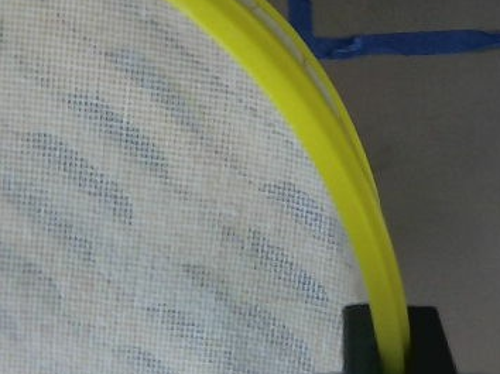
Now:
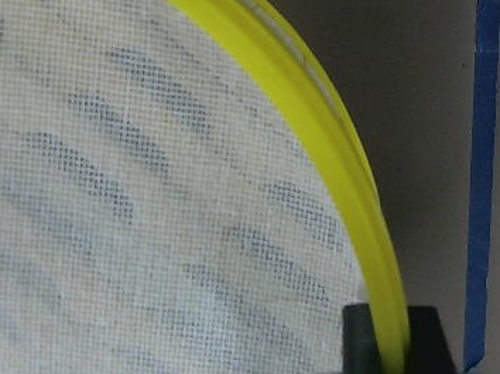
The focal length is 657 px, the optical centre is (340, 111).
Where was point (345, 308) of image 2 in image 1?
moved
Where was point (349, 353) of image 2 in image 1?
on the gripper
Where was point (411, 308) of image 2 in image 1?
on the gripper
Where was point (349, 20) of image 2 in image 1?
out of view
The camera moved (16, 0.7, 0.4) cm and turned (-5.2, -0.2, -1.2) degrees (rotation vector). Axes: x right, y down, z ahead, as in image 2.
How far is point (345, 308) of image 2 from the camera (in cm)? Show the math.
Match in image 1: it moved, so can't triangulate
Estimated depth ≈ 15.8 cm
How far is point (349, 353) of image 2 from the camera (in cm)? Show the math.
Match in image 1: it moves with the camera, so can't triangulate
Estimated depth ≈ 13.5 cm
